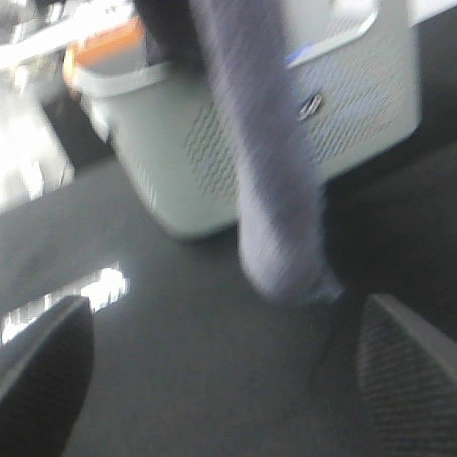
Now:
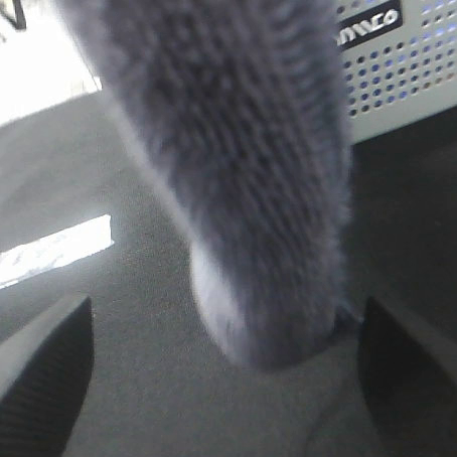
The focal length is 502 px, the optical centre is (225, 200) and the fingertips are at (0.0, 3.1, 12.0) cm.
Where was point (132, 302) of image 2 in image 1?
[153, 319]
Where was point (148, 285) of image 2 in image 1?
[164, 307]
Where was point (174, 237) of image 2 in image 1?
[177, 273]
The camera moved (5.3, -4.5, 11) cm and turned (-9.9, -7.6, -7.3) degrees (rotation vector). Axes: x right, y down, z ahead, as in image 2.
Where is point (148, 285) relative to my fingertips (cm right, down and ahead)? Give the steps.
In image 1: (164, 307)
Lens distortion: small
Corrected for the turn = (164, 307) rotated by (9.9, 7.6, 7.3) degrees = (224, 214)
Disparity in x = 224 - 148 = 76 px
Pixels from centre = 224 - 225 = -1 px
Depth = (focal length · move right - pixels from centre · move ahead) / disparity = (502 · 5.3 - (-1) · 11) / 76 = (2660.6 - (-11)) / 76 = 2671.6 / 76 = 35.2 cm
Right of the camera = (x - centre x) · depth / focal length = (148 - 225) · 35.2 / 502 = -5.4 cm
Down from the camera = (y - centre y) · depth / focal length = (285 - 200) · 35.2 / 502 = 6.0 cm
Offset = (right, down, depth) - fingertips = (-5.4, 6.0, 35.2) - (0.0, 3.1, 12.0) = (-5.4, 2.9, 23.2) cm
Would the fingertips close on that exact spot? no
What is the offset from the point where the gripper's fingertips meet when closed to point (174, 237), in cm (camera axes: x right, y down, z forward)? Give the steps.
In image 1: (177, 273)
Lens distortion: small
Corrected for the turn = (177, 273) rotated by (9.9, 7.6, 7.3) degrees = (241, 183)
Disparity in x = 241 - 174 = 67 px
Pixels from centre = 241 - 225 = 16 px
Depth = (focal length · move right - pixels from centre · move ahead) / disparity = (502 · 5.3 - 16 · 11) / 67 = (2660.6 - 176) / 67 = 2484.6 / 67 = 37.1 cm
Right of the camera = (x - centre x) · depth / focal length = (174 - 225) · 37.1 / 502 = -3.8 cm
Down from the camera = (y - centre y) · depth / focal length = (237 - 200) · 37.1 / 502 = 2.7 cm
Offset = (right, down, depth) - fingertips = (-3.8, 2.7, 37.1) - (0.0, 3.1, 12.0) = (-3.8, -0.4, 25.1) cm
Would the fingertips close on that exact spot? no
